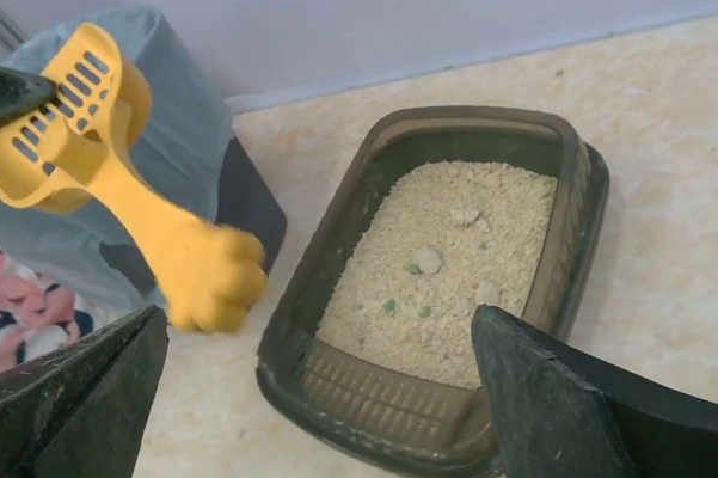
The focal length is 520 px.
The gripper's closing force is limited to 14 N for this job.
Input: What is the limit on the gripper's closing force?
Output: The gripper's closing force is limited to 14 N.
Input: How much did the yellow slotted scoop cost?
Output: The photo can't show what the scoop cost, so I can't tell.
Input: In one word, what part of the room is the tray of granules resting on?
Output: Floor
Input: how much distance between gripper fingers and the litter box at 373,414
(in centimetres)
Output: 28.7 cm
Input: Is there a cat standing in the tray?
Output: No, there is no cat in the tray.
